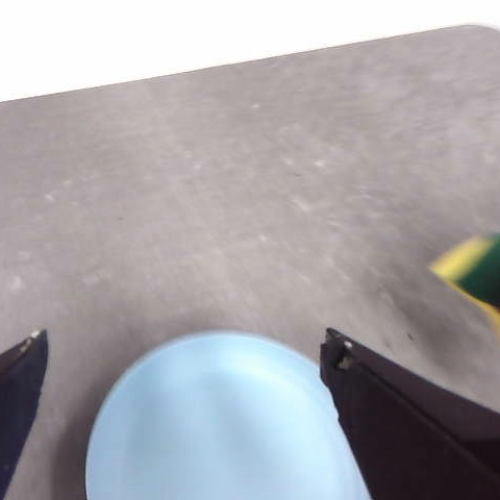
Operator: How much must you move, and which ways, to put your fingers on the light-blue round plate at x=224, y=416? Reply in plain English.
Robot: Head 3.0 cm right, 17.5 cm down and 18.3 cm forward.
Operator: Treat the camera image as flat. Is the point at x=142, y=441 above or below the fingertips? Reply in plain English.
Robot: In the camera image, the point at x=142, y=441 is below the fingertips.
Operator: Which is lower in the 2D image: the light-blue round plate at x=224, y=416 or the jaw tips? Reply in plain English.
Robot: In the 2D image, the light-blue round plate at x=224, y=416 appears lower than the jaw tips.
